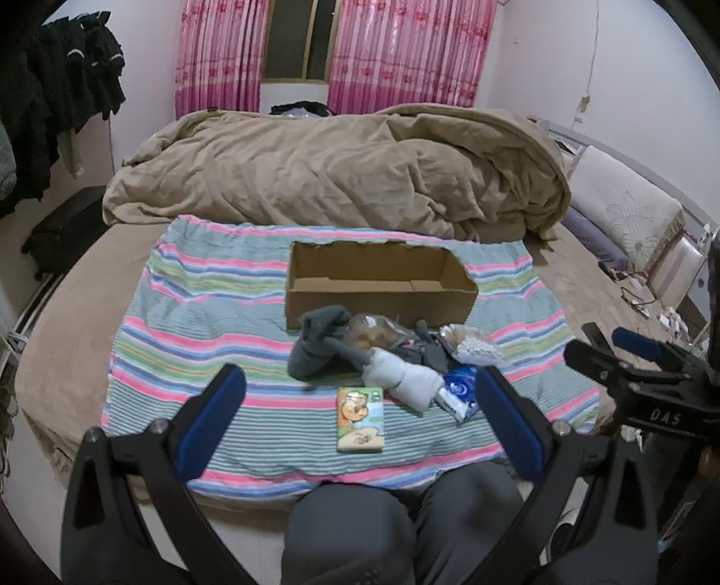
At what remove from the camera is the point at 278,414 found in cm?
26.2

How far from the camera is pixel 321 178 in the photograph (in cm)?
54.3

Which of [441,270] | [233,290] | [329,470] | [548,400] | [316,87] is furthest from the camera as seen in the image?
[316,87]

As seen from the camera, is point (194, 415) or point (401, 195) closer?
point (194, 415)

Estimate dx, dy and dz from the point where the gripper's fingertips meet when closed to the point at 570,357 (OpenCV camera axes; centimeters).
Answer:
(13.9, 0.9, 0.7)

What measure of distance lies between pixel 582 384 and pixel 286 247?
0.581m

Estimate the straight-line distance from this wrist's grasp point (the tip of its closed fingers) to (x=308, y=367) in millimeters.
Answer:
174

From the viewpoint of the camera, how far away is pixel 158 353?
0.286 metres

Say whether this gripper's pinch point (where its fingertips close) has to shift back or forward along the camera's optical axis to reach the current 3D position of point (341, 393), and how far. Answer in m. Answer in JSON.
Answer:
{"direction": "forward", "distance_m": 0.136}

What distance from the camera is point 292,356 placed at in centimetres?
28.9

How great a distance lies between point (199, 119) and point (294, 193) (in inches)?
19.05

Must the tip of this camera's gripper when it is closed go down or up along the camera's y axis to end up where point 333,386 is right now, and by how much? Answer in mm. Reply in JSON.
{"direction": "down", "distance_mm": 72}

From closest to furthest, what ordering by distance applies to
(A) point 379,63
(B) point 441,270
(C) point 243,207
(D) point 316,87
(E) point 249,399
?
(E) point 249,399
(B) point 441,270
(C) point 243,207
(A) point 379,63
(D) point 316,87

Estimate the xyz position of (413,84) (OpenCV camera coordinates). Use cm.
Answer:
(55.8, -207.1, 216.5)

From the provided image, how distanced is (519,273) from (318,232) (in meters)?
0.449

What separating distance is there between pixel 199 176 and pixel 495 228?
0.730 m

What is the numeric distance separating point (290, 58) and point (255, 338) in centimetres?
293.3

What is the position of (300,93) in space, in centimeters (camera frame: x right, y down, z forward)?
(-57.1, -196.9, 219.4)

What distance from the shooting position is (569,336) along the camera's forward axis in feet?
1.339

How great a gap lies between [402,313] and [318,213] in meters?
0.306

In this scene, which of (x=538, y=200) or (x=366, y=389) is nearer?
(x=366, y=389)

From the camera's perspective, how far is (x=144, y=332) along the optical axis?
284 millimetres

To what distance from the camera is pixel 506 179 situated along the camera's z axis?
21.28 inches

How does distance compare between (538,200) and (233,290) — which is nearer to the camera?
(233,290)

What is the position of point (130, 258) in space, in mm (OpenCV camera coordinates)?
(-478, -69, 432)

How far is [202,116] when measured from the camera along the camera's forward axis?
62.7 cm

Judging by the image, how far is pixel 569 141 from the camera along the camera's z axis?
4.452 feet
